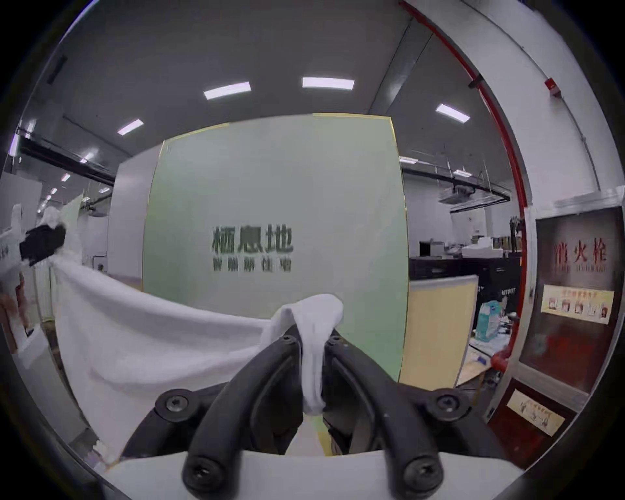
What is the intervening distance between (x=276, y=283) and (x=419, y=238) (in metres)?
5.71

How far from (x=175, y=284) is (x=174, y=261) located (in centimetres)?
9.5

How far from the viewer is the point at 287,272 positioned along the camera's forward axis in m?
0.63

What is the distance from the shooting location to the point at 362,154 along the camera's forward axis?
0.65 meters

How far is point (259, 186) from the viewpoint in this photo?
0.65 metres

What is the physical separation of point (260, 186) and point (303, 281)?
1.261ft

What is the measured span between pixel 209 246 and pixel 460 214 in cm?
745.9

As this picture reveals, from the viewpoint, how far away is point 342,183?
2.107ft

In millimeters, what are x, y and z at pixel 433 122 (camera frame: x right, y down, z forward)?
(3393, -3576, 3617)

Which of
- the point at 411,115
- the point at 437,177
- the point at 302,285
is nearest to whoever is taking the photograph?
the point at 302,285

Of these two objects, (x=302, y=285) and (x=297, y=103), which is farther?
(x=297, y=103)

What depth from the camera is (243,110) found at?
3.83 meters

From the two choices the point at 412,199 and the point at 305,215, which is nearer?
the point at 305,215

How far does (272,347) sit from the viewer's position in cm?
8.2

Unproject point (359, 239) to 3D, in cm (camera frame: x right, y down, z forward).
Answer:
(16.3, -3.7, 63.0)

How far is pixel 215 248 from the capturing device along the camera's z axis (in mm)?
634

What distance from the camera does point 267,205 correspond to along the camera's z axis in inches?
25.30

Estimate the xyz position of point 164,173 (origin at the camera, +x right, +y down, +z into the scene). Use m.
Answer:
(-0.719, -0.371, 0.654)

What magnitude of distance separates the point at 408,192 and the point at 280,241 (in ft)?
18.28

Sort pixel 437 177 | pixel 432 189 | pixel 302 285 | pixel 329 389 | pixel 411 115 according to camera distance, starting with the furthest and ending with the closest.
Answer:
pixel 432 189
pixel 437 177
pixel 411 115
pixel 302 285
pixel 329 389

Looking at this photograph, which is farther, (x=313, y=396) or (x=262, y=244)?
(x=262, y=244)

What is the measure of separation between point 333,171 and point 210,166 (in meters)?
0.51

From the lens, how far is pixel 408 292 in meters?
0.61
